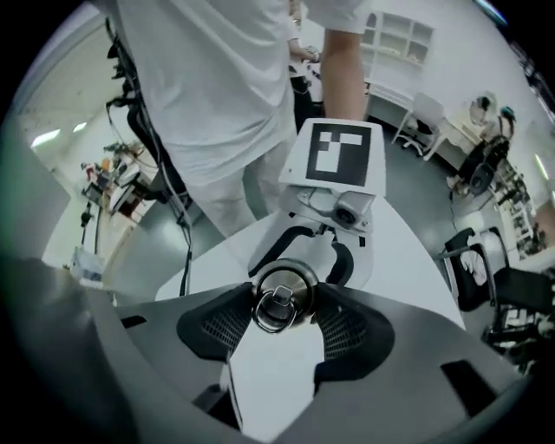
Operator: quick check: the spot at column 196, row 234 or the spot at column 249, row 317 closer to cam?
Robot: the spot at column 249, row 317
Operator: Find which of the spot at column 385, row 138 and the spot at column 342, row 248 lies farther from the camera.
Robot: the spot at column 385, row 138
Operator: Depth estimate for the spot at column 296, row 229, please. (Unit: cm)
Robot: 14.2 centimeters
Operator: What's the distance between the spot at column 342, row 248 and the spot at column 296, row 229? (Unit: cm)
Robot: 5.3 centimeters
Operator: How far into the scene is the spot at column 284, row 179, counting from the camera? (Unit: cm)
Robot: 11.4 centimeters
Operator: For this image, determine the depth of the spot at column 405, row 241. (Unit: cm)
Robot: 21.4 centimeters
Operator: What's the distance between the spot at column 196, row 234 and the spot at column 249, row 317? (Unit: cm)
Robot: 121.4 centimeters
